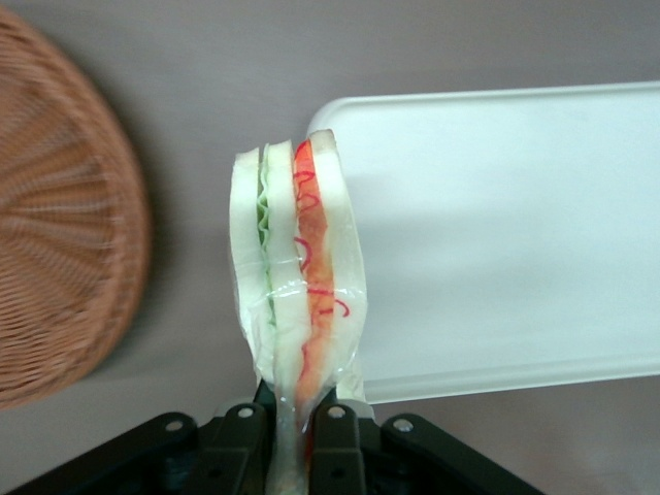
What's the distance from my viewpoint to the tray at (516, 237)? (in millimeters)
~348 millimeters

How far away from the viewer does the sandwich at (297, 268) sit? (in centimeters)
~14.5 centimeters

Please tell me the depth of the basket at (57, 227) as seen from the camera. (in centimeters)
~30.7 centimeters

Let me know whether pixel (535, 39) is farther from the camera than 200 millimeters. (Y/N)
Y

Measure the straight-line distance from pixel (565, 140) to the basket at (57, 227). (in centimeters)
~41.4 centimeters

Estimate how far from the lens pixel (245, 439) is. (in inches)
~4.0 inches

